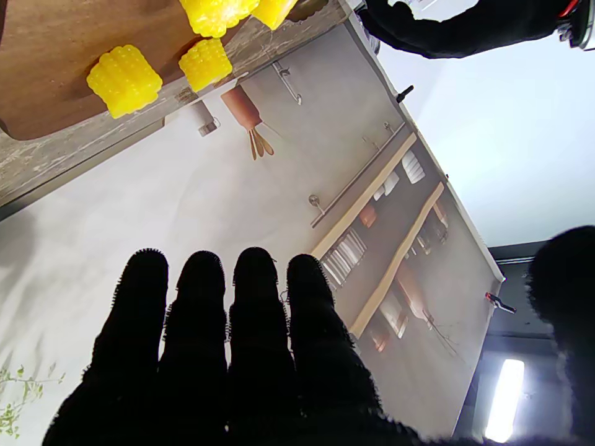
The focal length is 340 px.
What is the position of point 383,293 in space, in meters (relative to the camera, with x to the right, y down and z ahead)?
(0.240, 0.199, 0.987)

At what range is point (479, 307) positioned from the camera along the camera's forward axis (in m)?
1.284

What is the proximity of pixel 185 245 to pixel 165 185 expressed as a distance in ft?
0.417

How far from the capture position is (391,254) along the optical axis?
103.7cm

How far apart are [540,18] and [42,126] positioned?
0.446 metres

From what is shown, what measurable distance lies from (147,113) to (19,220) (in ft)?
0.897

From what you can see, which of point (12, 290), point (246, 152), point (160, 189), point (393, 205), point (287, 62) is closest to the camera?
point (12, 290)

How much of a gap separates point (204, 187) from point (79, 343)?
0.369m

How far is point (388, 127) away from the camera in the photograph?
45.46 inches

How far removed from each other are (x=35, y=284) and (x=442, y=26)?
2.151 feet

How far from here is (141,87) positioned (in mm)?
236

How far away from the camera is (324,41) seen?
1.031m

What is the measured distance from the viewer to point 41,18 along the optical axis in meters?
0.144

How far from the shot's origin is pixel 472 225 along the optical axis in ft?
4.505

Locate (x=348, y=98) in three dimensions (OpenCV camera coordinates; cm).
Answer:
(15.1, -38.0, 105.0)

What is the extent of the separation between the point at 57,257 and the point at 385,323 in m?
0.805

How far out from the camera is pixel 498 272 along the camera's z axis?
1.428 meters

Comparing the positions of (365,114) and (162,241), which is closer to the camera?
(162,241)

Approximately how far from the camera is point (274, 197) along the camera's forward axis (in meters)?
0.816

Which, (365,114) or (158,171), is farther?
(365,114)

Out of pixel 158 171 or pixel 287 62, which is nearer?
pixel 158 171

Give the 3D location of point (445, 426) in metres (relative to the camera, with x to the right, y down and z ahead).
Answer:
(0.431, 0.598, 1.035)

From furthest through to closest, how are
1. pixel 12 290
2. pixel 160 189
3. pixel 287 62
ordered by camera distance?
pixel 287 62
pixel 160 189
pixel 12 290
